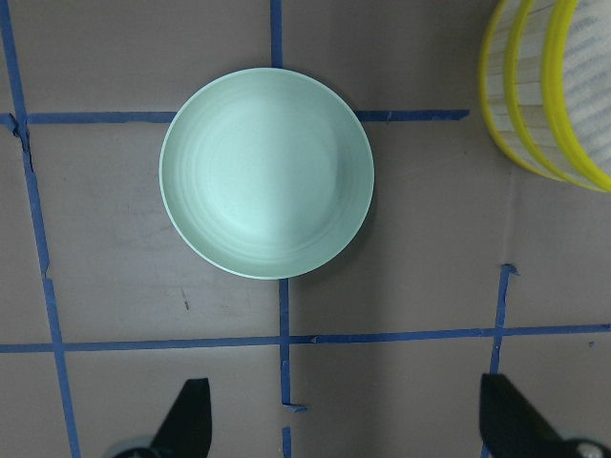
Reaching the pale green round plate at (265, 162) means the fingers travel 5.6 cm left, 9.2 cm up and 28.4 cm forward.
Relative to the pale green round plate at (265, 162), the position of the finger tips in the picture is lower.
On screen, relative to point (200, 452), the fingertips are higher.
